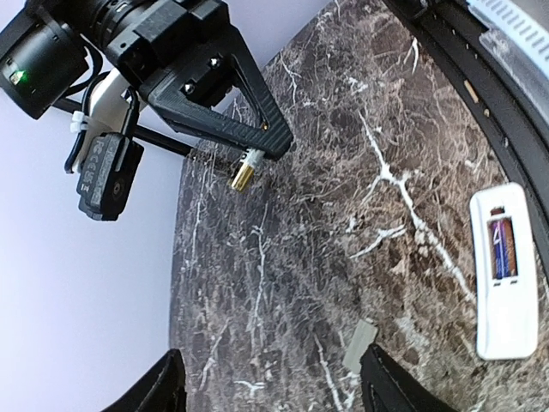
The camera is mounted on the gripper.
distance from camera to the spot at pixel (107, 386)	51.1 cm.
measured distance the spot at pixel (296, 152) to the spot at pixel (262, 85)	28.3 cm.
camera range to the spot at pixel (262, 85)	15.7 cm.
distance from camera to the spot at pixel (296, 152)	43.6 cm.
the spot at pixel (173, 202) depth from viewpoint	85.1 cm.
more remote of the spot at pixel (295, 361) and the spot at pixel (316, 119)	The spot at pixel (316, 119).
